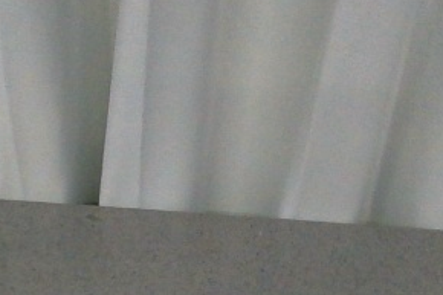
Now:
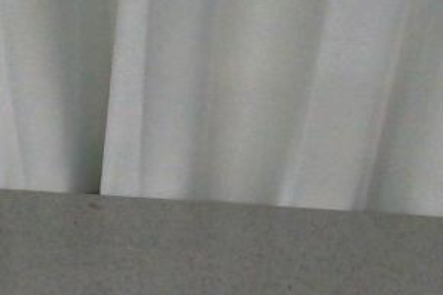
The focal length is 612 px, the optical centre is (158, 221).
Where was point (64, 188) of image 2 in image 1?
[62, 199]
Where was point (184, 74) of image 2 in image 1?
[185, 83]
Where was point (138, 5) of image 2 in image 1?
[139, 13]
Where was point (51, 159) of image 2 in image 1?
[48, 169]
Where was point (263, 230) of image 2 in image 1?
[265, 243]
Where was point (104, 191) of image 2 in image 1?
[103, 202]
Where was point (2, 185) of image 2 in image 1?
out of view
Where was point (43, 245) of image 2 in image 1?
[40, 258]
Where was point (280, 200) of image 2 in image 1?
[282, 213]
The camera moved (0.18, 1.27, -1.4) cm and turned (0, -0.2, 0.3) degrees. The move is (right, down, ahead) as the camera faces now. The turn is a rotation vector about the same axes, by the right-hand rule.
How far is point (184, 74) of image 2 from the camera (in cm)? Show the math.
In image 1: (185, 83)
Lens distortion: small
Without the rotation = (185, 83) rotated by (0, 0.2, -0.3) degrees = (186, 83)
Parallax in y = 83 - 74 = 9 px, too small to triangulate
Depth by eye ~ 62.3 cm
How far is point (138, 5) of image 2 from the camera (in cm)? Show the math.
In image 1: (139, 13)
Lens distortion: small
Without the rotation = (139, 13) rotated by (0, 0.2, -0.3) degrees = (140, 13)
Parallax in y = 13 - 5 = 8 px, too small to triangulate
Depth by eye ~ 57.2 cm
